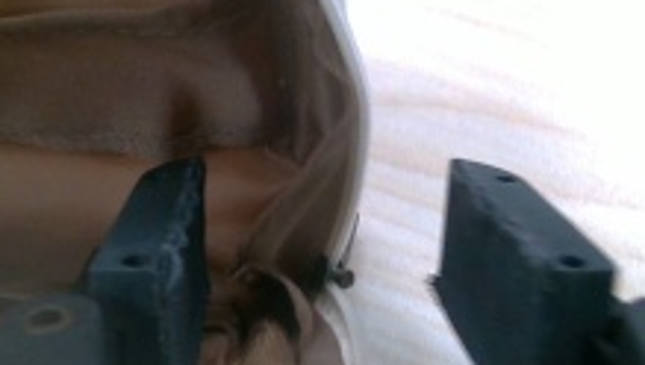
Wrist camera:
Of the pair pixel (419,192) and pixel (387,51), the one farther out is pixel (387,51).
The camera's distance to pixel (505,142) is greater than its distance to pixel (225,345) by 2 inches.
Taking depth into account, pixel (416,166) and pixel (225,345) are 3 inches apart.
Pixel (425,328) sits 6 inches from the camera.
